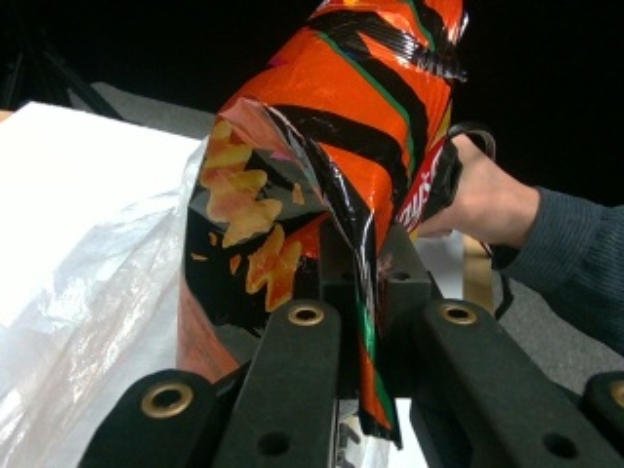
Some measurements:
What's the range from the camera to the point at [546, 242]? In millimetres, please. The depth is 312 mm.
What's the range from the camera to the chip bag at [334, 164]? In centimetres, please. About 8.8 cm from the camera.
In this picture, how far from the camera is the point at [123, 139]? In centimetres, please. 45.9 cm.
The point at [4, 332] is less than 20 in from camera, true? yes
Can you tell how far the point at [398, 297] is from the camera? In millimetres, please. It's roughly 82 mm from the lens.
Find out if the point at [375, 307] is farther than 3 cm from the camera yes
